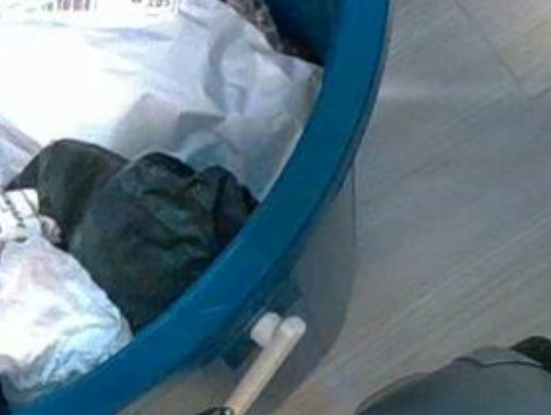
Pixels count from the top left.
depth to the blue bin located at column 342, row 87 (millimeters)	233
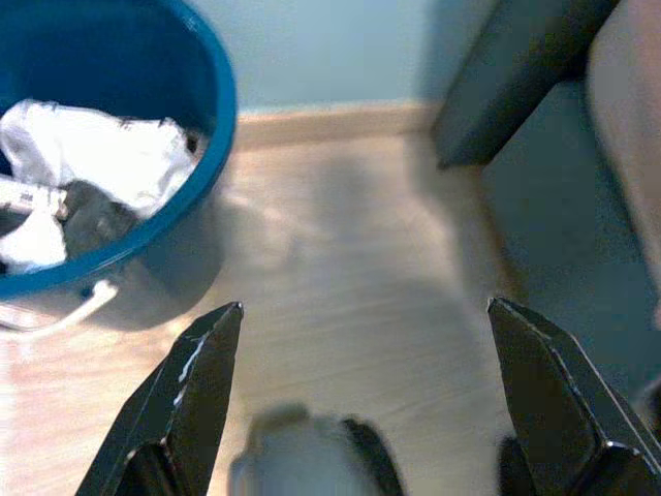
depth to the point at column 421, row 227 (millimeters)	671
